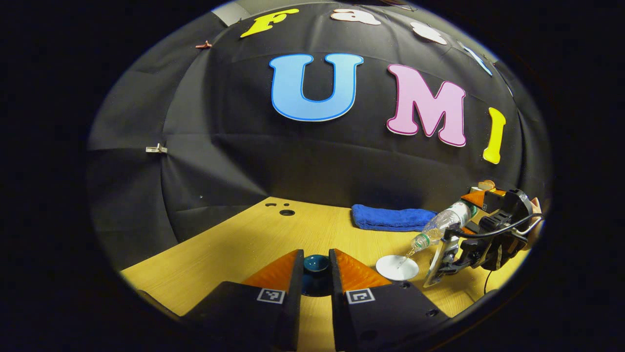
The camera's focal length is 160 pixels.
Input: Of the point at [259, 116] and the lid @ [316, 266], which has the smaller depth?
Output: lid @ [316, 266]
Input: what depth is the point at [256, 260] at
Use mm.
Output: 238
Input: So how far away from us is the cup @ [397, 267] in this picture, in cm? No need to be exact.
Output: 19
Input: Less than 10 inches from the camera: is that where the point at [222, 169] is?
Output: no
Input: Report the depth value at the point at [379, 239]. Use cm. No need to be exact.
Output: 36
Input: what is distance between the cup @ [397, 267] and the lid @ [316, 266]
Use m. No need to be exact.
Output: 0.18
